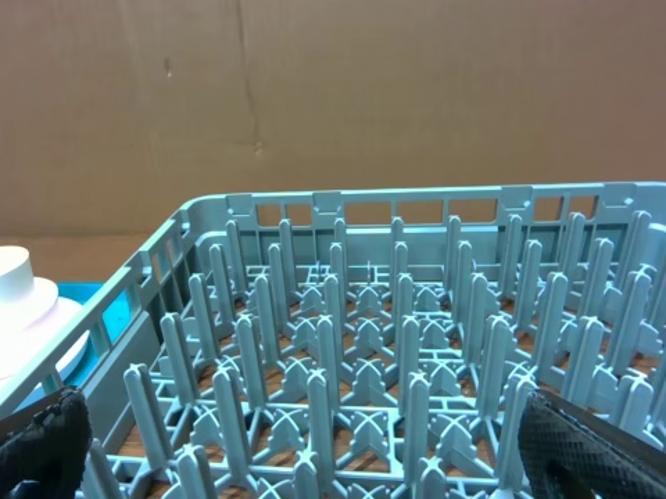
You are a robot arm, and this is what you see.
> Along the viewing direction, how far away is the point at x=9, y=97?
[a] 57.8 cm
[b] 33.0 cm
a
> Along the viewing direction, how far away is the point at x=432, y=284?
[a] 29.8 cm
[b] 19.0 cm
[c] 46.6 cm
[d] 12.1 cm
c
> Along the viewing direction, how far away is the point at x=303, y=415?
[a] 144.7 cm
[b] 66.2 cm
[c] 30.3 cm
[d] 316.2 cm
c
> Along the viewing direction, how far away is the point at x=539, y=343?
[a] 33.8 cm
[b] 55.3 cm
a
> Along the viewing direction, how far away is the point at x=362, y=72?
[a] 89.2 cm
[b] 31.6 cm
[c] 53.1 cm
c
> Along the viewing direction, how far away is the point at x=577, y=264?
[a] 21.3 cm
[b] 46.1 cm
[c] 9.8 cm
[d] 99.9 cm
b
